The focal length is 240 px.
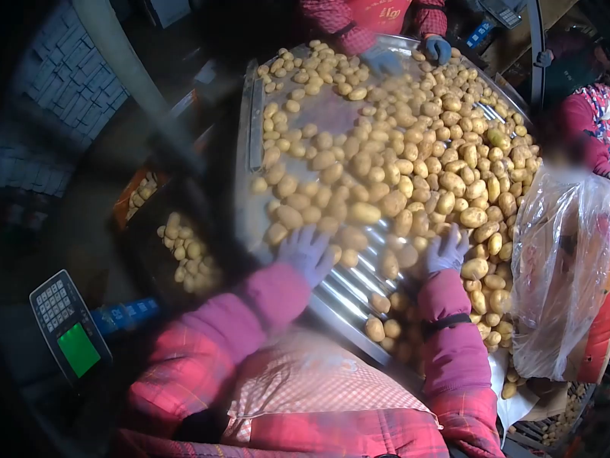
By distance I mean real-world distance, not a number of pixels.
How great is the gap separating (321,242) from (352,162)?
202 millimetres

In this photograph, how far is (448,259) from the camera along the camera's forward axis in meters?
0.389

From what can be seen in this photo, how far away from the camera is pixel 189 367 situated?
0.189m

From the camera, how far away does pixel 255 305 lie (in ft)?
1.156

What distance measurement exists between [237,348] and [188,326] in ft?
0.263

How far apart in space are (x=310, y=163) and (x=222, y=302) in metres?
0.347

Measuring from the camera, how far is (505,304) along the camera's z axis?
1.069ft

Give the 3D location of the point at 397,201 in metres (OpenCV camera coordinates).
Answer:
(0.194, -0.057, 0.465)

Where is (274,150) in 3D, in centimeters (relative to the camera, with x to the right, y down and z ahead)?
(-7.3, -17.7, 50.9)

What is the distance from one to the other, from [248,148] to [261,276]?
29.2 cm

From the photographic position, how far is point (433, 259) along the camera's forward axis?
1.315 ft

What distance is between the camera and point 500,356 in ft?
1.250

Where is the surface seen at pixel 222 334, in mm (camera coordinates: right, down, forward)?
(-121, 148, 296)

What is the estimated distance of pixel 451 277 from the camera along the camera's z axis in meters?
0.353

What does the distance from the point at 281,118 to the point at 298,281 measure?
1.252 feet

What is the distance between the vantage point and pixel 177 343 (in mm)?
242

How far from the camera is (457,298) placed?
0.325 metres
